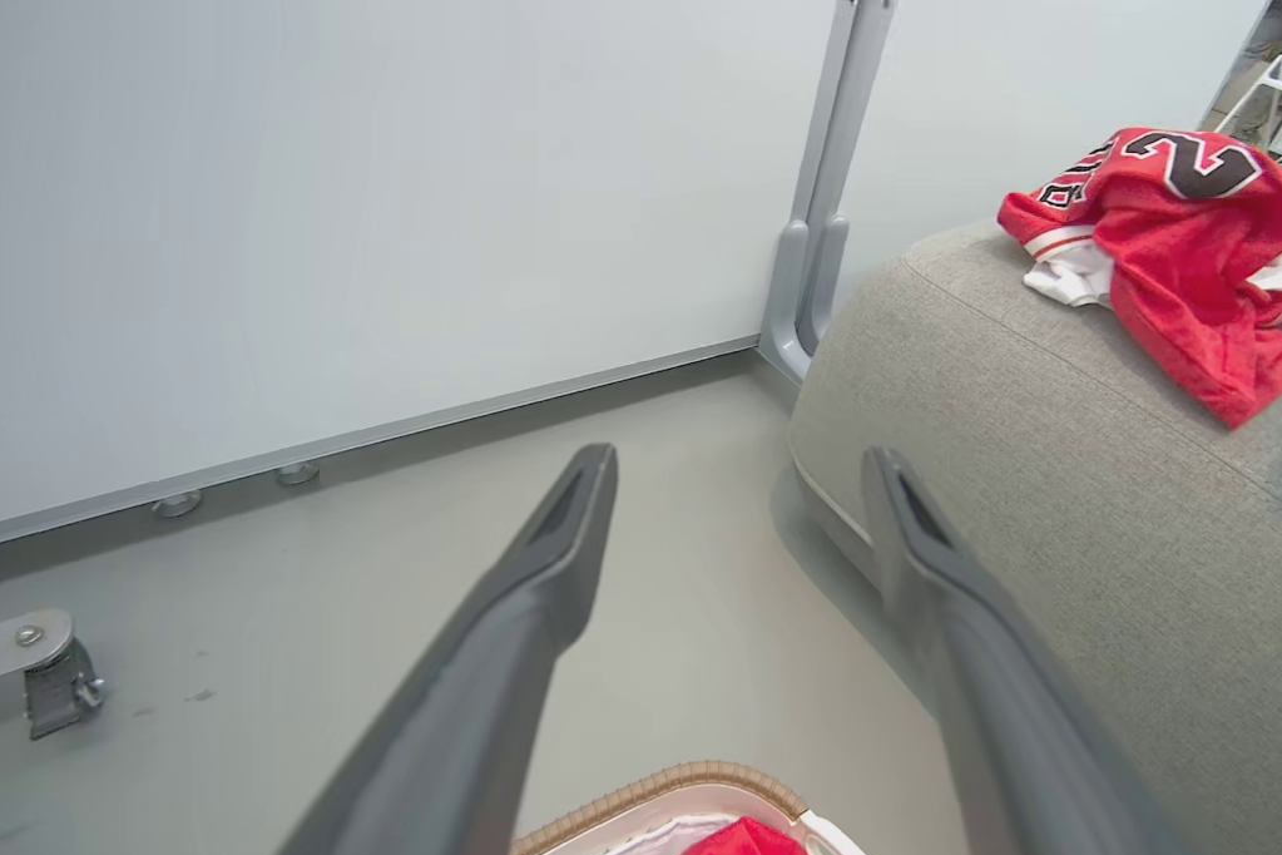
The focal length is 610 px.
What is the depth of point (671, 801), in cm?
33.2
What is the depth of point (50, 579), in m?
0.489
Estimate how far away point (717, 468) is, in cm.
72.5
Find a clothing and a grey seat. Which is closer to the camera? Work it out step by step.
Clothing: at (1179, 202), depth ≈ 35.5 cm
Grey seat: at (1263, 572), depth ≈ 30.9 cm
Depths: 30.9 < 35.5
Closer: grey seat
